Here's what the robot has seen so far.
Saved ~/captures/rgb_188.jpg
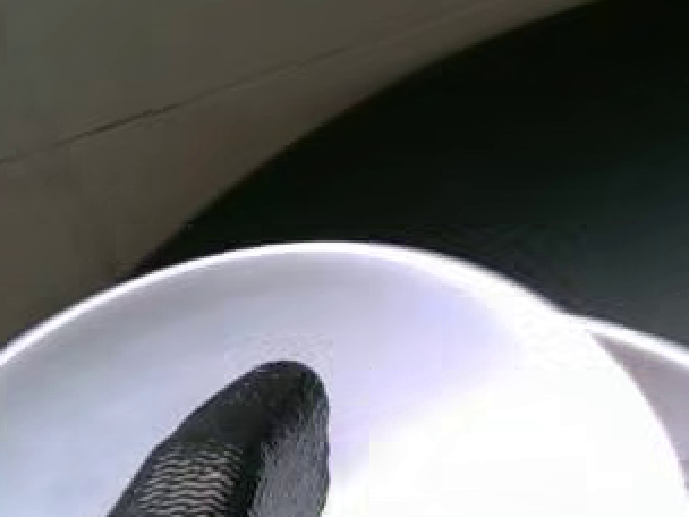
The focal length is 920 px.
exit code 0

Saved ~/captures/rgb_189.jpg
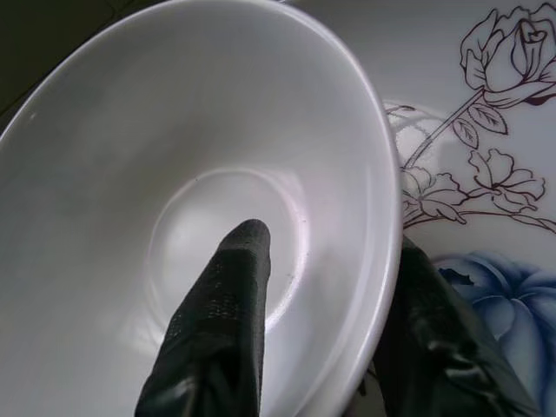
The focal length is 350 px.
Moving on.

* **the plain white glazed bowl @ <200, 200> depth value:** 6 inches.
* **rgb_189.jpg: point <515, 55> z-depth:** 4 inches.
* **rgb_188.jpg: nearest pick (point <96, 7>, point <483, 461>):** Point <483, 461>.
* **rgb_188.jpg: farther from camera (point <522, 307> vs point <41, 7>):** Point <41, 7>.
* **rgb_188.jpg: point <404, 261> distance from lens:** 6 inches.
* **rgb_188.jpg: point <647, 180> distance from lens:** 12 inches.
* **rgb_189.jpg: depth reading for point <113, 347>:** 5 inches.
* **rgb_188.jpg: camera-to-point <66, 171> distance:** 14 inches.
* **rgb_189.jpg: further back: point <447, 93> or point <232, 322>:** Point <447, 93>.
